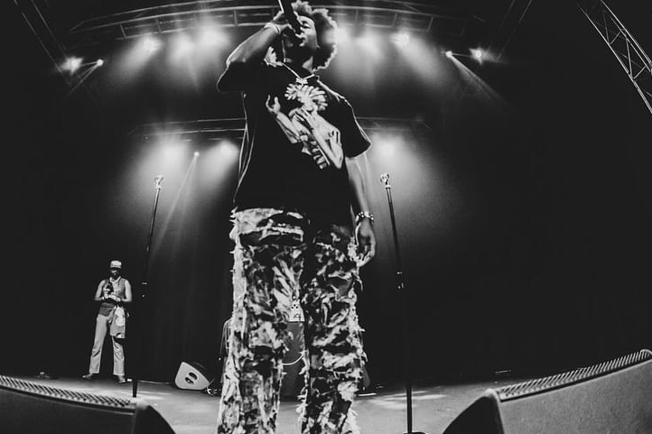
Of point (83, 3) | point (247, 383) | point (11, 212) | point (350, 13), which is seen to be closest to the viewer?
point (247, 383)

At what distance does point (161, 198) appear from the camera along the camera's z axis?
5.79 metres

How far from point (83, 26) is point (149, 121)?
2.38 metres

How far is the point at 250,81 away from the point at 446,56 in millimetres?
4738

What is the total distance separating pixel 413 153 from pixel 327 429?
5863mm

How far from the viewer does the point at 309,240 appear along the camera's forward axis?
1.16 m

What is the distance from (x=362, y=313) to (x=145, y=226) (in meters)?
3.88

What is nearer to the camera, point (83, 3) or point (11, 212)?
point (83, 3)

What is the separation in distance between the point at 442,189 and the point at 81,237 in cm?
569

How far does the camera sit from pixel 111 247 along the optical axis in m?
5.17

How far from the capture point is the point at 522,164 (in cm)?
494

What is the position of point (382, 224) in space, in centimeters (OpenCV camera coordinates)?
(90, 14, 647)

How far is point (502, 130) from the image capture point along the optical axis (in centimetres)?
523

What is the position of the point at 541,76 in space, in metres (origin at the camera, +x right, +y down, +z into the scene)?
(2.23, -1.50, 4.29)

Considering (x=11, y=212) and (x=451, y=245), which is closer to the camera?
(x=11, y=212)

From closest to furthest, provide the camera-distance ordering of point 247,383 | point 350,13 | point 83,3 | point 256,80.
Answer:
point 247,383, point 256,80, point 83,3, point 350,13

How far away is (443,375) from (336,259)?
5.03 m

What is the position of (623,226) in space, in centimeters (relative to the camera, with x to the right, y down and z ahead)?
(267, 10, 377)

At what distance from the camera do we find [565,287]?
466 cm

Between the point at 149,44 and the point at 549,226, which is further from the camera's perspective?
the point at 549,226

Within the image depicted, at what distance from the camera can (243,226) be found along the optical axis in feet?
3.62

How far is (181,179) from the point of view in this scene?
5.95 meters

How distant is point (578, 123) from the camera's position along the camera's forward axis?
3.86 metres
